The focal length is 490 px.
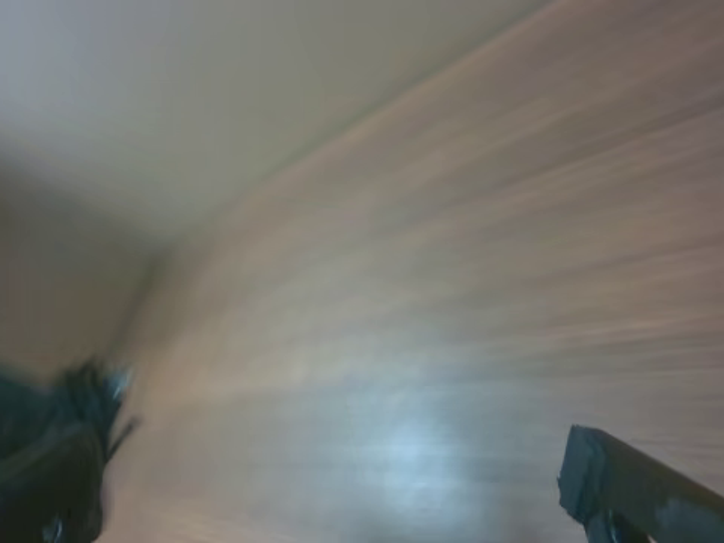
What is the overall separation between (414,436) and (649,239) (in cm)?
20.0

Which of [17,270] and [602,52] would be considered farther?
[17,270]

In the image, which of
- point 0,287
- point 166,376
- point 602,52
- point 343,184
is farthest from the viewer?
point 0,287

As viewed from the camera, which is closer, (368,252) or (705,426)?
(705,426)

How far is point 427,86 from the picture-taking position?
58.8 cm

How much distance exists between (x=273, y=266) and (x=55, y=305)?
1.790 ft

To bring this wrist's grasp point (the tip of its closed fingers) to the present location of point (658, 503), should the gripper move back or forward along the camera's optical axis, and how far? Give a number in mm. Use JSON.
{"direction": "back", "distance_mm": 22}

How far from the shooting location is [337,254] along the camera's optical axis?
0.544 metres

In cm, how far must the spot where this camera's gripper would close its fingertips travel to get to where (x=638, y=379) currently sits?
23.3

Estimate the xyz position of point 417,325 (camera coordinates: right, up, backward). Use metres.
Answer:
(0.044, -0.044, -0.403)

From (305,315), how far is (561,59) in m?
0.347

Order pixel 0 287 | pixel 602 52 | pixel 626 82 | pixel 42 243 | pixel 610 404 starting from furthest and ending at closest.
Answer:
pixel 42 243 > pixel 0 287 > pixel 602 52 > pixel 626 82 > pixel 610 404

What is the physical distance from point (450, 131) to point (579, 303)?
0.849ft

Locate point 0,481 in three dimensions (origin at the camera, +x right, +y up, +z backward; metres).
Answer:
(-0.050, -0.029, -0.065)

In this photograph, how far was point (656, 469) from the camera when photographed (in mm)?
76

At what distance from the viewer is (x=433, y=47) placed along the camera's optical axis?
0.582 meters

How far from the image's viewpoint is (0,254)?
85.7 centimetres

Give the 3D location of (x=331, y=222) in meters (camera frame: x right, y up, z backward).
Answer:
(-0.038, 0.059, -0.587)

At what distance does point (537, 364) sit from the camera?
1.030ft

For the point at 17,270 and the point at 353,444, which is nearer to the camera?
the point at 353,444

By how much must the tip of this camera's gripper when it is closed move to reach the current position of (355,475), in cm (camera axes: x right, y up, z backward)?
(-0.1, -12.0, -27.4)

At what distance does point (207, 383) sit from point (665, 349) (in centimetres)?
49.8

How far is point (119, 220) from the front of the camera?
100.3 cm

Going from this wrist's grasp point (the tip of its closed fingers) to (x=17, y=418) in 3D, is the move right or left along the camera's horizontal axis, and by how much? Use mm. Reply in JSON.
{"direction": "left", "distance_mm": 174}

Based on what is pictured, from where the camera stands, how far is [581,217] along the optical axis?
34.5cm

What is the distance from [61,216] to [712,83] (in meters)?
1.030

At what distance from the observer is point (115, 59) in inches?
26.19
